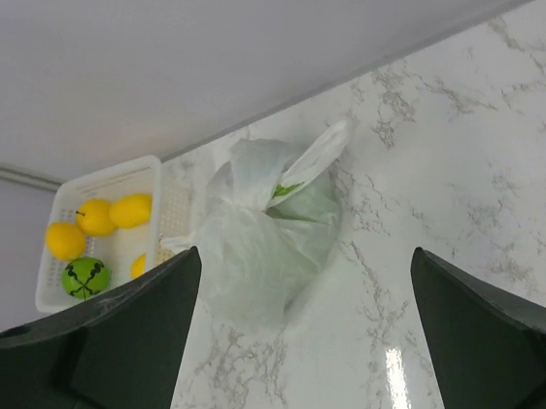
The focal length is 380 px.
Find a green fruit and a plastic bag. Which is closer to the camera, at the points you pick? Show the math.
Green fruit: at (85, 274), depth: about 73.6 cm
Plastic bag: at (264, 240), depth: about 46.9 cm
Compare the depths: 46.9 < 73.6
Closer: plastic bag
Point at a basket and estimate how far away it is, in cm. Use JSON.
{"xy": [139, 176], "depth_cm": 71.9}
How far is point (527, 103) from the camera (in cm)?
45.5
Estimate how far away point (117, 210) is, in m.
0.748
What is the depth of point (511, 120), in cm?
46.0
